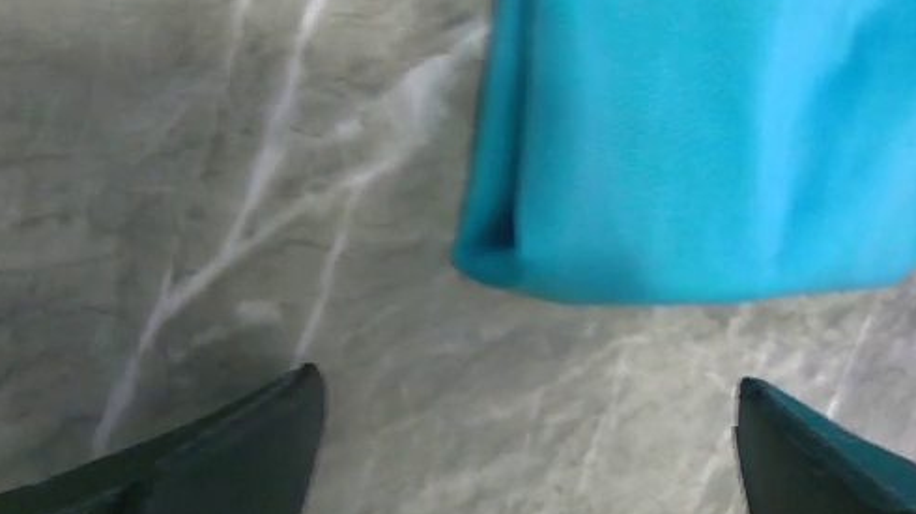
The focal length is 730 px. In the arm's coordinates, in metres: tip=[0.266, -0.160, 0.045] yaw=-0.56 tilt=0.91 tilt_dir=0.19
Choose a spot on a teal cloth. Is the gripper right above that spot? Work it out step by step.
Teal cloth: pixel (743, 38)
Going straight down, the gripper lands at: (433, 345)
Gap right in the picture: about 0.079 m
Gap up in the picture: about 0.070 m
Picture right, in the arm's axes = (cos(yaw), sin(yaw)) = (cos(-0.56), sin(-0.56)) = (0.847, -0.531)
Picture up, in the arm's axes = (-sin(yaw), cos(yaw)) = (0.531, 0.847)
Move = gap right * picture right + gap up * picture up = 0.079 * (0.847, -0.531) + 0.070 * (0.531, 0.847) = (0.104, 0.017) m
Target = tip + move = (0.266, -0.160) + (0.104, 0.017) = (0.370, -0.143) m
Length of the move = sqrt(0.104^2 + 0.017^2) = 0.105 m
Lined up (within 0.02 m)? 0.105 >= 0.02, so no
